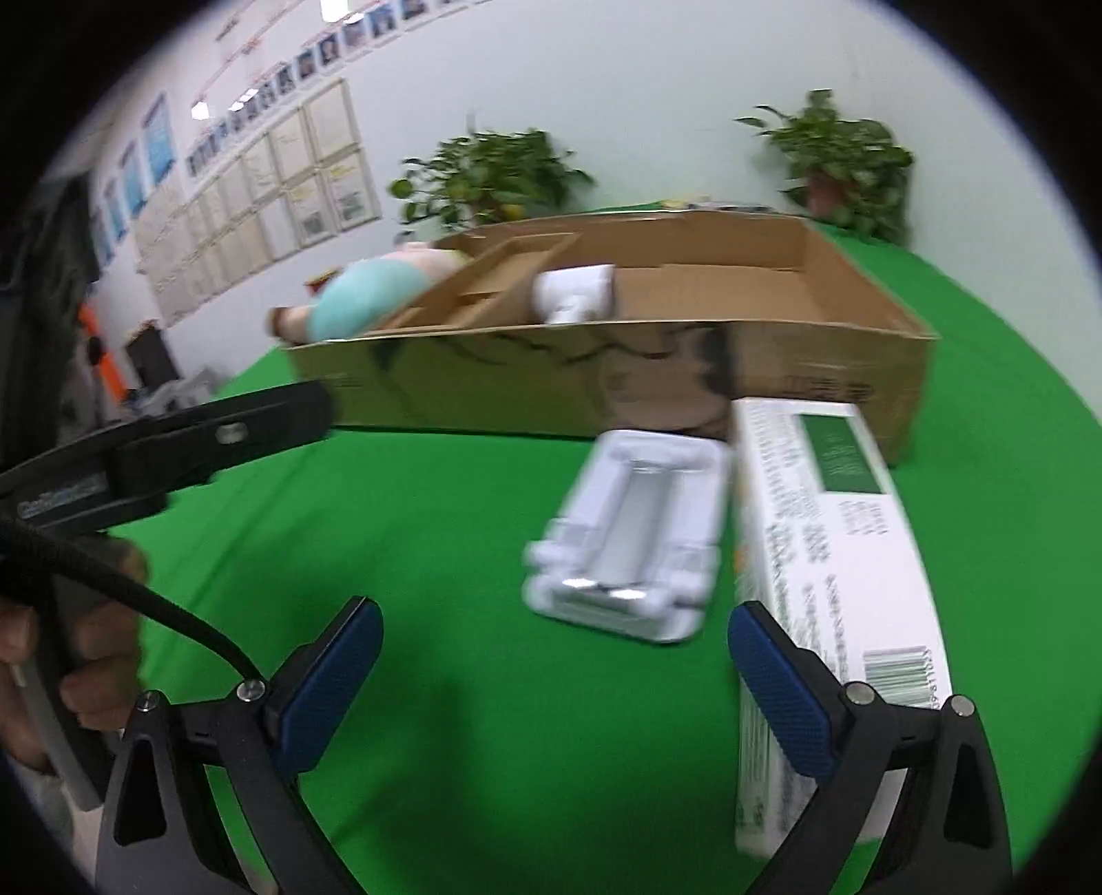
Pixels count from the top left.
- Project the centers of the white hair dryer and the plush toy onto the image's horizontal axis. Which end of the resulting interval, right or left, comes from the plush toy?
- left
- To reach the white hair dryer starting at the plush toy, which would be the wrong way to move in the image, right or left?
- left
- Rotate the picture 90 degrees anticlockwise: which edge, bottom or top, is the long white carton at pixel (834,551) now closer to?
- top
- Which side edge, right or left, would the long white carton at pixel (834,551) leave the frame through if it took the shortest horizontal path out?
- right
